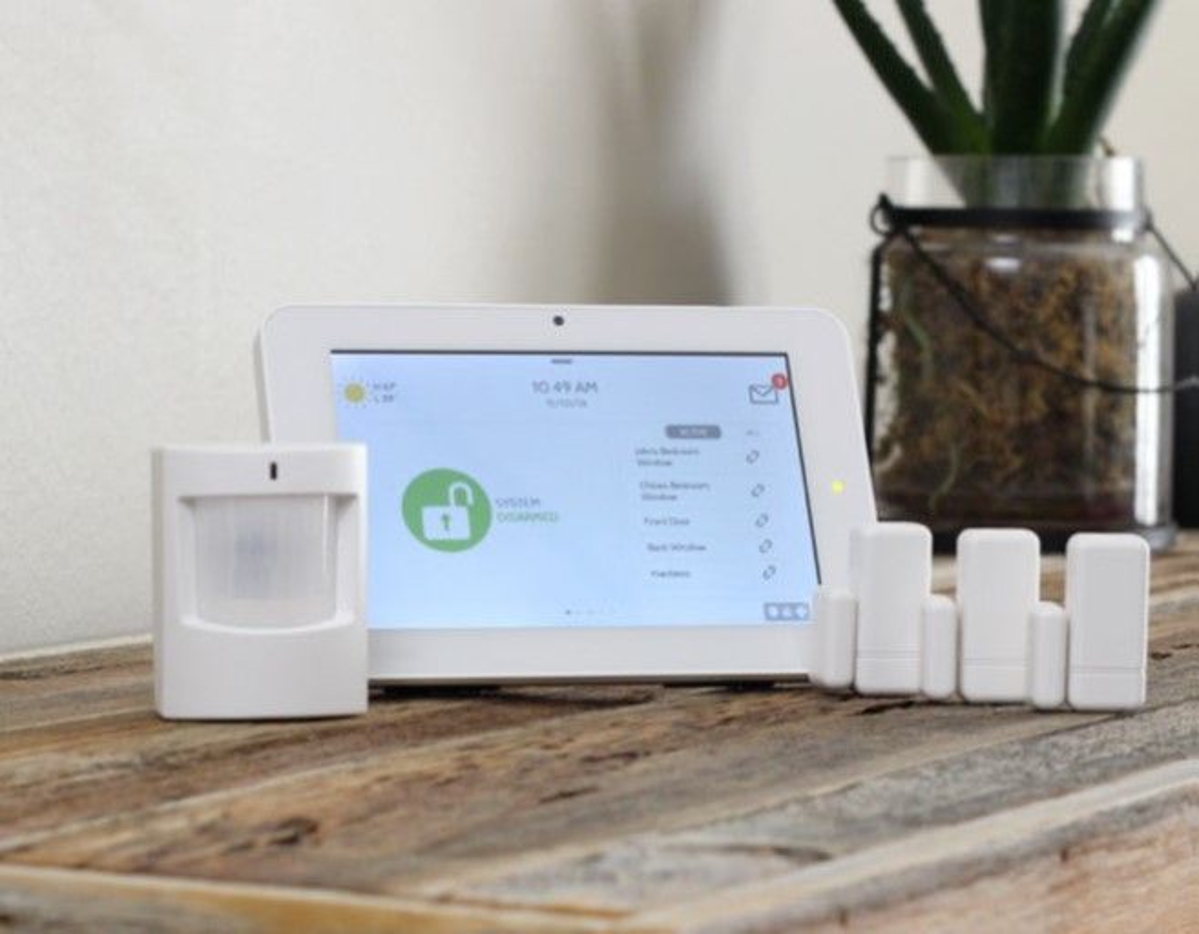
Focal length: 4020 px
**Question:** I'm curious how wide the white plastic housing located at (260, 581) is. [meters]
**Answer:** 0.061 meters

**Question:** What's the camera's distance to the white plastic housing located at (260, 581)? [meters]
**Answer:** 1.199 meters

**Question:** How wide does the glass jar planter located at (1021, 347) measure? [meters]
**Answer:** 0.137 meters

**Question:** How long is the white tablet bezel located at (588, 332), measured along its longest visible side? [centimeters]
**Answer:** 19.9 centimeters

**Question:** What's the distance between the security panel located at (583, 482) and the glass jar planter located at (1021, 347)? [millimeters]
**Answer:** 576 millimeters

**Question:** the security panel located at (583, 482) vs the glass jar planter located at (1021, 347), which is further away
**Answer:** the glass jar planter

